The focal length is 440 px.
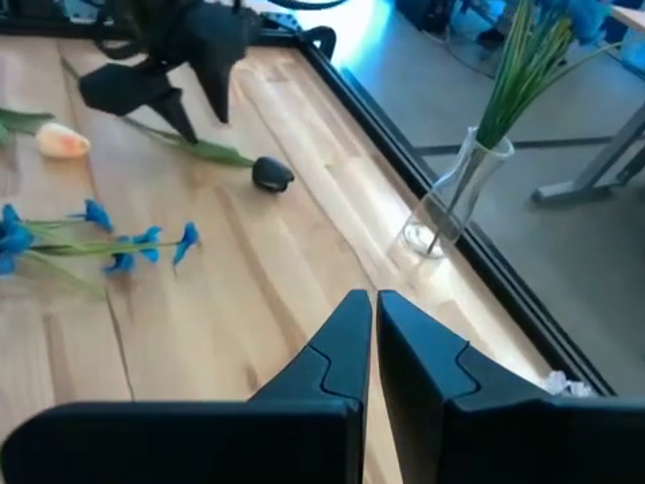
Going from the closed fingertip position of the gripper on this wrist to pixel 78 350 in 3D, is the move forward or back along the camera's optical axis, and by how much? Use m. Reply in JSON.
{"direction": "forward", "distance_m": 0.210}

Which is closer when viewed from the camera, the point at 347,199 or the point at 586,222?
the point at 347,199

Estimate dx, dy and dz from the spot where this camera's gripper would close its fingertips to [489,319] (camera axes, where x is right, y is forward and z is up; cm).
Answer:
(15.8, 33.5, -6.2)

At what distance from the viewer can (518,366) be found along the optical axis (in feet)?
1.35

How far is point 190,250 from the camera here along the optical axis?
0.40m

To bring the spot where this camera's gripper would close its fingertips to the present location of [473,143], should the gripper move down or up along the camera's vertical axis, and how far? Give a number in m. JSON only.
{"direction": "up", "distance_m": 0.107}

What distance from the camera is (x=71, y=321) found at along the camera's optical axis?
13.03 inches

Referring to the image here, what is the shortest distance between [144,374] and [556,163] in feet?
8.85

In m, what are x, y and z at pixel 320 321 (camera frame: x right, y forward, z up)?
(-0.001, 0.389, -0.071)

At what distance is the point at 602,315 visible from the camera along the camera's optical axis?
175.2 cm

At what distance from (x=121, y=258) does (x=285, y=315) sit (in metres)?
0.14

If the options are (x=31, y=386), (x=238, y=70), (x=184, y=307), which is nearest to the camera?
(x=31, y=386)

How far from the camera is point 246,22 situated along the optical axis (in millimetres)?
382

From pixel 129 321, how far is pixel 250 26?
0.896ft

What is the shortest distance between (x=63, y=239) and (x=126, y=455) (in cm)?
36.7

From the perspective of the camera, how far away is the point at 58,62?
20.77 inches

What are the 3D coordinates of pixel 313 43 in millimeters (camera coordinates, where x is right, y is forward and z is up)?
(-14, 711, 325)

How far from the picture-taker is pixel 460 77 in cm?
292.2

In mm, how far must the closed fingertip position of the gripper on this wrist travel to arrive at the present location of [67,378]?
284

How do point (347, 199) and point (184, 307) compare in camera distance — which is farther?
point (347, 199)

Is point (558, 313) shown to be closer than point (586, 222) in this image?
Yes

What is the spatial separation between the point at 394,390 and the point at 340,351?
21mm

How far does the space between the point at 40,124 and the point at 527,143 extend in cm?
263.8

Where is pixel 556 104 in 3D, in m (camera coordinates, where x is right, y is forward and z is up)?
(1.701, 3.067, 0.999)

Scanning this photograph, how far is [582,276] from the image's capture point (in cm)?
187.7

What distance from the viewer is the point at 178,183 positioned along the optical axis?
17.75 inches

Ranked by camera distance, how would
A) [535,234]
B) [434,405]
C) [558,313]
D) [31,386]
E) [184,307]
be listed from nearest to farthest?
[434,405]
[31,386]
[184,307]
[558,313]
[535,234]
